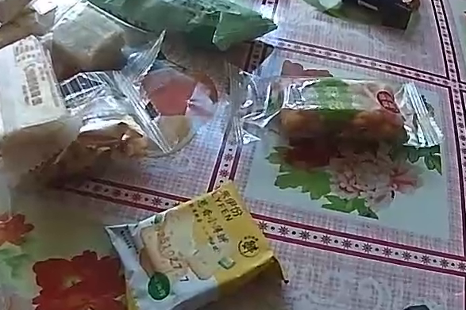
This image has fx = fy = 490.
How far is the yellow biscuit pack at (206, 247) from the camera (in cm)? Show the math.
True span ≈ 5.5 cm
Edges: (127, 285), (257, 224)
Span in the image = √((257 - 127)² + (285 - 224)²) = 144 px
Depth = focal length × true span / span in the image = 490 × 5.5 / 144 = 18.7 cm
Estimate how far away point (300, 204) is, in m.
0.213
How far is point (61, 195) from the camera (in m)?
0.216
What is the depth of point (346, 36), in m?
0.285
